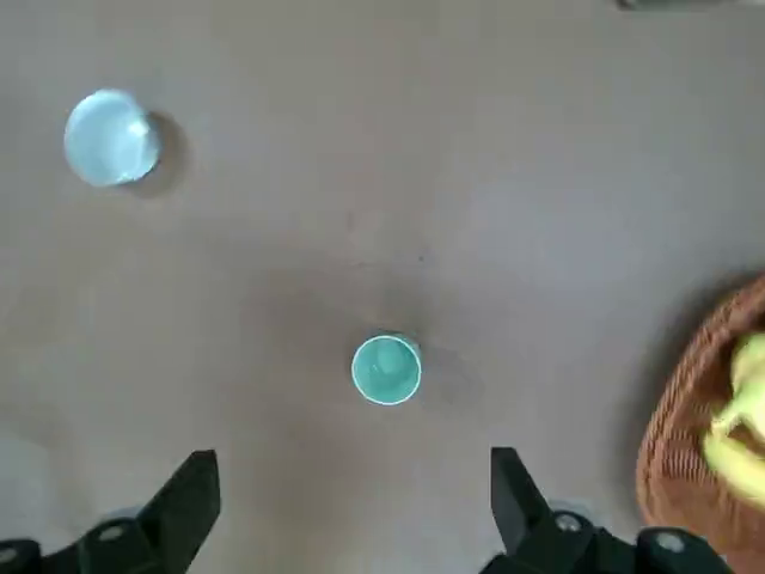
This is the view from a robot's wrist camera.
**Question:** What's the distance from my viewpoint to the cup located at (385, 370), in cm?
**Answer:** It's 57.3 centimetres away.

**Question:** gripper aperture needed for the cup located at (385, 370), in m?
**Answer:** It measures about 0.080 metres.

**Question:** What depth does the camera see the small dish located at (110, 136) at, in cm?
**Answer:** Somewhere near 62.2 centimetres.

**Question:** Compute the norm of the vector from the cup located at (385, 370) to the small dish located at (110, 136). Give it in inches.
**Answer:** Just about 19.1 inches.

